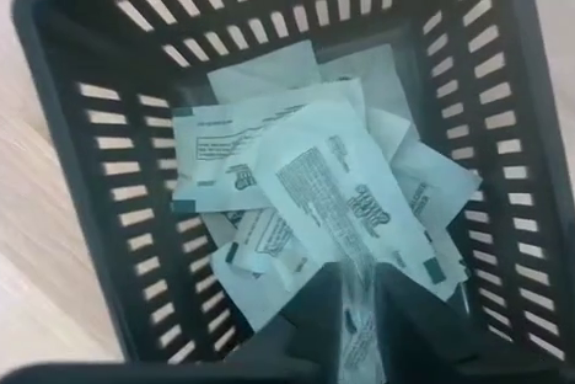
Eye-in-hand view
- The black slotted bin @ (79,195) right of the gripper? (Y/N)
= N
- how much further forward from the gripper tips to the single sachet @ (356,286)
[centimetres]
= 0.7
